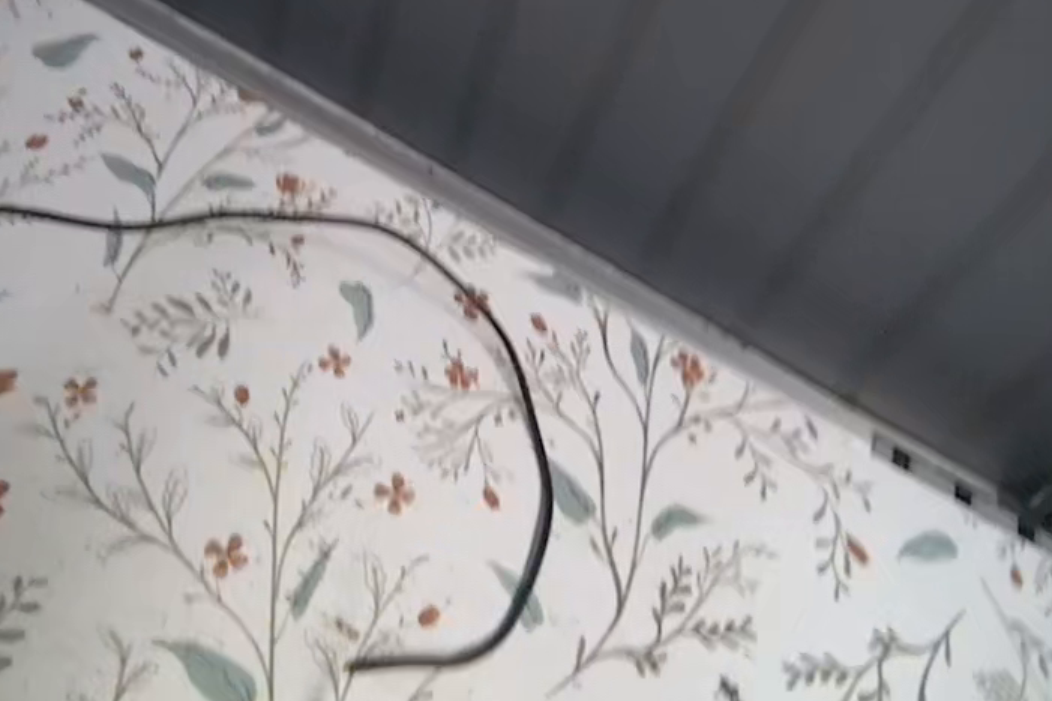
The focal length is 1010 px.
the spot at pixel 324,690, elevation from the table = 0.0 inches
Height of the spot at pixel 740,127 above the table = 2.4 inches
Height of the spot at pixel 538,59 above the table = 1.6 inches
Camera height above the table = 12.3 inches
